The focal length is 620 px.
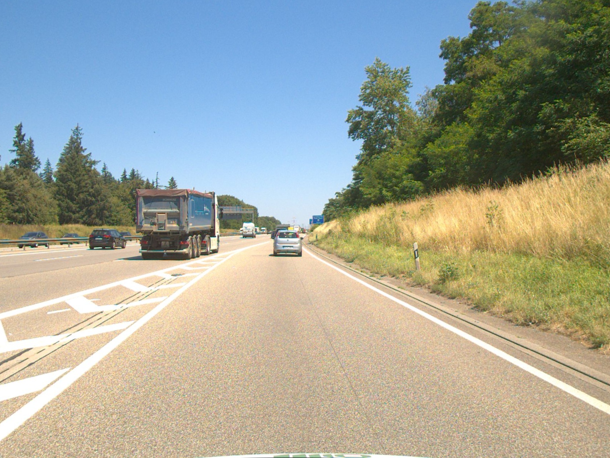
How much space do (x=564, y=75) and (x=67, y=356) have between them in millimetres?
25147

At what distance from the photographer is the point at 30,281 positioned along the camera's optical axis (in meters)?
16.1

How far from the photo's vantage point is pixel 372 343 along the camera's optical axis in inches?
317

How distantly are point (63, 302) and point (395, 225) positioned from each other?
67.8 ft

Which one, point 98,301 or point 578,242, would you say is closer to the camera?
point 98,301

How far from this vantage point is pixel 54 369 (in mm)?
6440

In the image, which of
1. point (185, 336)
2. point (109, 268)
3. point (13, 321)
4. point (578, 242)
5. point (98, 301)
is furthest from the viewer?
point (109, 268)

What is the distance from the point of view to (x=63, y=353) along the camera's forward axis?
23.7 feet

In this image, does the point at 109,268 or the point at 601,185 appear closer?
the point at 601,185

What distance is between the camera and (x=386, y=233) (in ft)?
100

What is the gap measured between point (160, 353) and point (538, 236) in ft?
34.6

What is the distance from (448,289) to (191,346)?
8.10 metres

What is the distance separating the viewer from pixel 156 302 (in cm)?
1219

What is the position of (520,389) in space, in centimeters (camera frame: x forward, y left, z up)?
(593, -205, -145)

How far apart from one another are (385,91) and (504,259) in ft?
160

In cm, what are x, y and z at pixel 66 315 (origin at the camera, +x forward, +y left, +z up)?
(1023, 399, -138)

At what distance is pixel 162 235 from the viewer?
1152 inches

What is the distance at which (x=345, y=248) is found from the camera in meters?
35.0

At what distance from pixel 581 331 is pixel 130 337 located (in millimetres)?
6243

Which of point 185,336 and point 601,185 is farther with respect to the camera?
point 601,185

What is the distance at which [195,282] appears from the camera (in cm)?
1633

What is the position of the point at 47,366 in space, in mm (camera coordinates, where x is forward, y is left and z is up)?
(6566, 2773, -1413)

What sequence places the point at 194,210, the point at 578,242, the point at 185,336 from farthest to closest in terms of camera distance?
the point at 194,210
the point at 578,242
the point at 185,336
